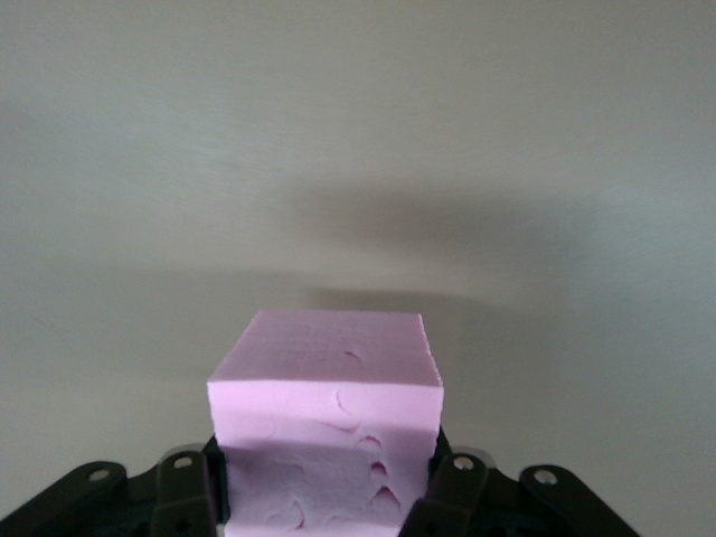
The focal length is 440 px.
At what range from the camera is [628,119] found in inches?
8.62

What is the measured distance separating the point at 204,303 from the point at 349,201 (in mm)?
96

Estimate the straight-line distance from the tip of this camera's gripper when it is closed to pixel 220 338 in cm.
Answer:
10.3

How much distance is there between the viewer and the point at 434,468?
12.0 cm

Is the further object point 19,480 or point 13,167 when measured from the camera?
point 19,480

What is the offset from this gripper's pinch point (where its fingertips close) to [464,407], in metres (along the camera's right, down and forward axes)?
(0.069, 0.015, 0.084)

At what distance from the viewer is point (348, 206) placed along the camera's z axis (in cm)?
22.5

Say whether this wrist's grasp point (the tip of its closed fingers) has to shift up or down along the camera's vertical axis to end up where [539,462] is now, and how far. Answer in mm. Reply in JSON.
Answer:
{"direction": "down", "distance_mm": 50}

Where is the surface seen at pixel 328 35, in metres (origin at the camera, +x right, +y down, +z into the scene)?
(-0.016, -0.116, 0.209)

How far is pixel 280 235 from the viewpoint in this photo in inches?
8.96

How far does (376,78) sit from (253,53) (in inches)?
2.42

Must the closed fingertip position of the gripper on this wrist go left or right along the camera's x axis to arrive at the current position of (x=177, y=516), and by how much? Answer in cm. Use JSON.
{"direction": "left", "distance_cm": 2.7}

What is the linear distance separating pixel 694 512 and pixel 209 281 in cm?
31.9

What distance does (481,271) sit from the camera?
0.764ft

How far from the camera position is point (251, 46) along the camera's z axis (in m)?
0.210

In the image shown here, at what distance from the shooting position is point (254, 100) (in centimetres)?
21.5

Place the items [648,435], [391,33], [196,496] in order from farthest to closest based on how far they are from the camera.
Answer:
[648,435] > [391,33] > [196,496]

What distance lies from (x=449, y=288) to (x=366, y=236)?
0.173 ft

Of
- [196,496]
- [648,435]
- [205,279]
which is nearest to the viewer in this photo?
[196,496]

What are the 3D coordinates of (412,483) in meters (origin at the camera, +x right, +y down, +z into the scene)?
(0.014, 0.060, 0.123)

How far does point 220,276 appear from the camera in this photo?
23.1 cm

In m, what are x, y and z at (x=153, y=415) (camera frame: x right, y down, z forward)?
(-0.119, 0.081, 0.246)

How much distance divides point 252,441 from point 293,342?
0.104 feet

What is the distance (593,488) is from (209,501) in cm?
25.4

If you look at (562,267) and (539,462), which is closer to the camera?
(562,267)

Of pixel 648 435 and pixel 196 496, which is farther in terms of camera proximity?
pixel 648 435

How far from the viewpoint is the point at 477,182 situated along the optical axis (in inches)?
8.81
